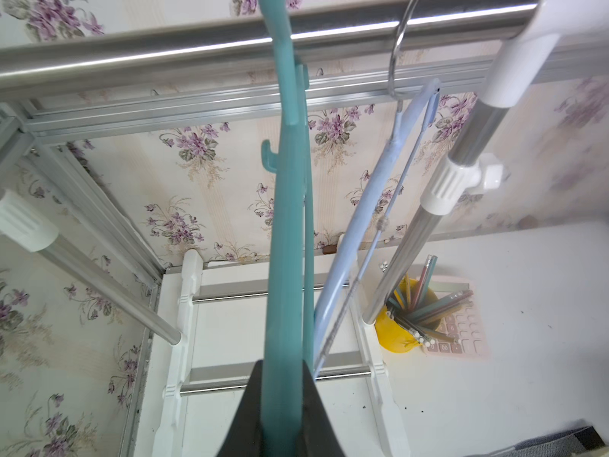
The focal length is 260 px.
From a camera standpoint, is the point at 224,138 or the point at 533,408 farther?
the point at 533,408

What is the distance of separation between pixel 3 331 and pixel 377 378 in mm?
534

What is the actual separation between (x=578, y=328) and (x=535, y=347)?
4.24 inches

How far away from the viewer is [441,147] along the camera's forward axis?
20.06 inches

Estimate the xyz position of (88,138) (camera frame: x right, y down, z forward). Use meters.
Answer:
(-0.289, -0.114, 0.315)

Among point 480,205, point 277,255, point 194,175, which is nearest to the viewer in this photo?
point 277,255

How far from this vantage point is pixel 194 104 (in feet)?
1.038

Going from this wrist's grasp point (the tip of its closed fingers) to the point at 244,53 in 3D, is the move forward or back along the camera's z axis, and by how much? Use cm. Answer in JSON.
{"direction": "forward", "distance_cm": 2.8}

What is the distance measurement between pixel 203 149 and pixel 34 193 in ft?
0.805

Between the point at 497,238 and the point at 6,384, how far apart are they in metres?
0.941

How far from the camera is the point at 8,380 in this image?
281 millimetres

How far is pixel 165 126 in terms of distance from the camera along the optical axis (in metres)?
0.325

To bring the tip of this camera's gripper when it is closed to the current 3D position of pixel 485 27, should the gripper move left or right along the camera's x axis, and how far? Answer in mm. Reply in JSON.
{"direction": "right", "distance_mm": 96}

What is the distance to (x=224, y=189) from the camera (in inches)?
19.38

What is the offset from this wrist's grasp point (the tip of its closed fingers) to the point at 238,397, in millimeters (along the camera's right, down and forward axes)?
(-114, 240, 368)

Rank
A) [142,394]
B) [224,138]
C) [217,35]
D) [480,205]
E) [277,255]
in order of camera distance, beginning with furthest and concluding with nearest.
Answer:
[480,205] → [142,394] → [224,138] → [217,35] → [277,255]

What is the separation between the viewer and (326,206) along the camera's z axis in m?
0.573

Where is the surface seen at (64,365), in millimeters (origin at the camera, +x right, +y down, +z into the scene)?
(-366, 194, 358)

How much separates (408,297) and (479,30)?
41.5 cm

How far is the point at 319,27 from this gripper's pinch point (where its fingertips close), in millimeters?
142

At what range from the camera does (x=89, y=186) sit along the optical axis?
1.295ft

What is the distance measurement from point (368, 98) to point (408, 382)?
0.463 metres

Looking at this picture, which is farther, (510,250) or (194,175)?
(510,250)

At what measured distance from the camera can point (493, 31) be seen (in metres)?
0.133

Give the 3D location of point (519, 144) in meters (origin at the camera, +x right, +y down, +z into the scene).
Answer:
(0.416, -0.153, 0.537)

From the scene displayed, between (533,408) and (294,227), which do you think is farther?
(533,408)

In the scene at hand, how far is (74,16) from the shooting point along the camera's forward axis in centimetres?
26.1
